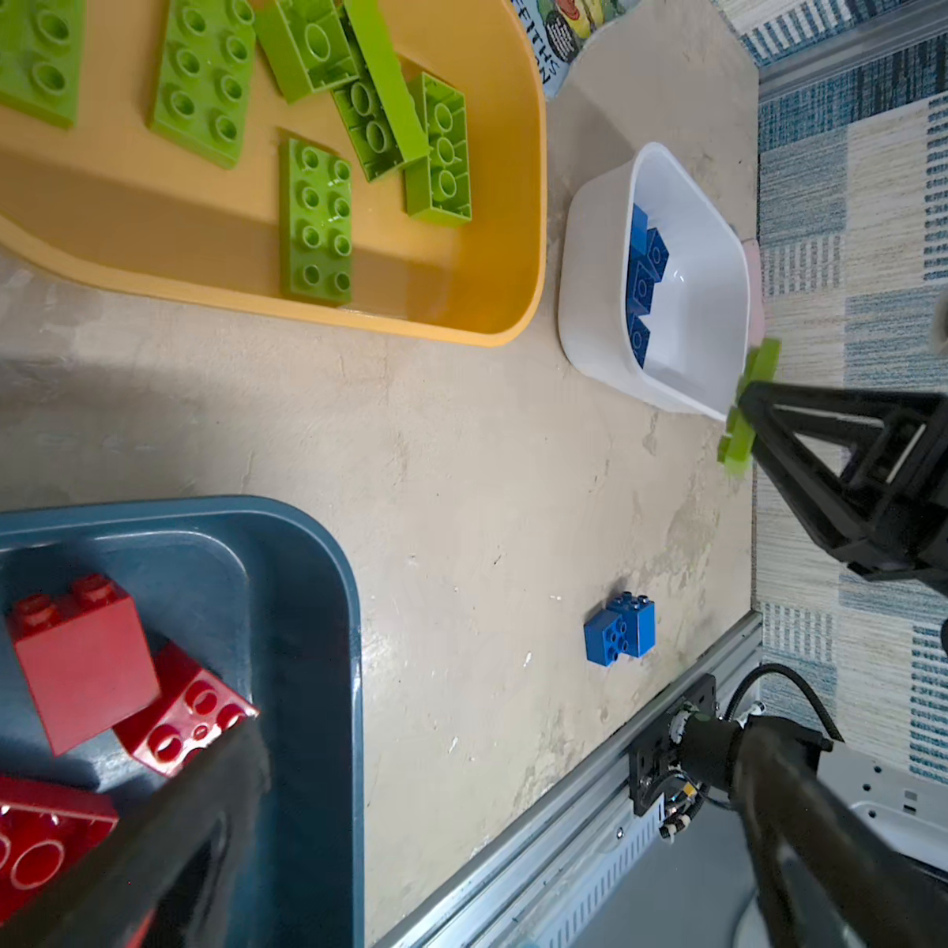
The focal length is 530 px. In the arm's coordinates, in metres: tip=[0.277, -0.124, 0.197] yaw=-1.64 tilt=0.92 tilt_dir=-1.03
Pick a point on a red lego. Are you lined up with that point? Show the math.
Red lego: at (79, 637)
Where the gripper would land if lowered vertically: (185, 596)
Gap right in the image ≈ -0.039 m
Gap up in the image ≈ -0.001 m
Image right, in the arm's axes = (cos(yaw), sin(yaw)) = (cos(-1.64), sin(-1.64)) = (-0.069, -0.998)
Image up, in the arm's axes = (-sin(yaw), cos(yaw)) = (0.998, -0.069)
Move = gap right × image right + gap up × image up = -0.039 × (-0.069, -0.998) + (-0.001) × (0.998, -0.069) = (0.002, 0.039) m
Target = tip + move = (0.277, -0.124) + (0.002, 0.039) = (0.279, -0.085) m
Distance to move = √(0.002² + 0.039²) = 0.039 m
Lined up (within 0.02 m)? 0.039 ≥ 0.02, so no
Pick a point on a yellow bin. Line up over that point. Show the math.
Yellow bin: at (95, 199)
Where the gripper would land if lowered vertically: (185, 596)
Gap right in the image ≈ -0.031 m
Gap up in the image ≈ 0.139 m
Image right, in the arm's axes = (cos(yaw), sin(yaw)) = (cos(-1.64), sin(-1.64)) = (-0.069, -0.998)
Image up, in the arm's axes = (-sin(yaw), cos(yaw)) = (0.998, -0.069)
Move = gap right × image right + gap up × image up = -0.031 × (-0.069, -0.998) + 0.139 × (0.998, -0.069) = (0.141, 0.021) m
Target = tip + move = (0.277, -0.124) + (0.141, 0.021) = (0.418, -0.103) m
Distance to move = √(0.141² + 0.021²) = 0.143 m
Lined up to begin with (within 0.02 m)? 0.143 ≥ 0.02, so no
